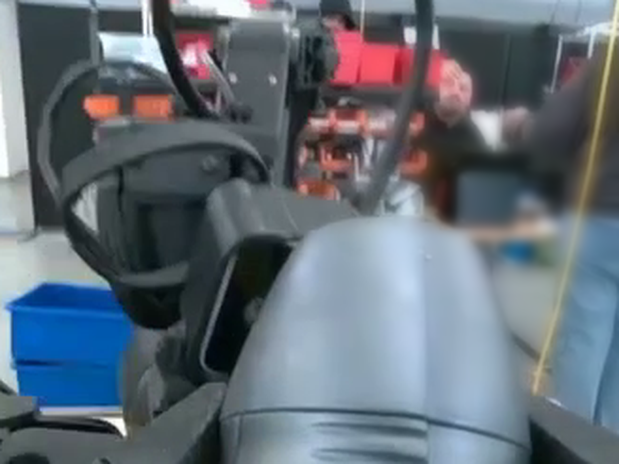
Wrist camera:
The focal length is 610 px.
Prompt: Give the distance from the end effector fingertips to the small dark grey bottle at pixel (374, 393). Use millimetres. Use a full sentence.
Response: Measured at the fingertips, my distance to the small dark grey bottle at pixel (374, 393) is 28 millimetres.

